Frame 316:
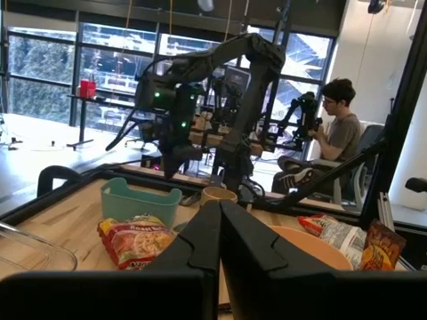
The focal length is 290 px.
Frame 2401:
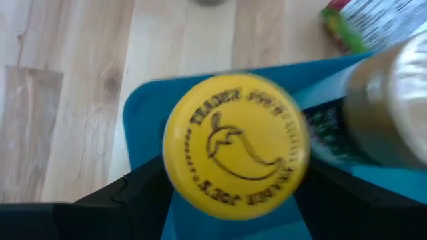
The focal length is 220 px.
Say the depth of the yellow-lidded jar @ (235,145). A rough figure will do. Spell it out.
seven centimetres

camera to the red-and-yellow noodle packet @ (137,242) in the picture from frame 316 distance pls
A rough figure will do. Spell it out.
forty-one centimetres

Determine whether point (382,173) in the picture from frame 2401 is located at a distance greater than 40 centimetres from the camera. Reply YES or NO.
NO

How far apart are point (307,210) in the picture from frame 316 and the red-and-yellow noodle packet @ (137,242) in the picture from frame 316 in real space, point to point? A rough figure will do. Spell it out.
fifty-one centimetres

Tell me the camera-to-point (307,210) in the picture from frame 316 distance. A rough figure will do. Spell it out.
seventy-seven centimetres

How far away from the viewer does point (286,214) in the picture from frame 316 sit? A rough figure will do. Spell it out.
seventy-seven centimetres

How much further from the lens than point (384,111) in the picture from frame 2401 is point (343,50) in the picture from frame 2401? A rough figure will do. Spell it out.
twelve centimetres

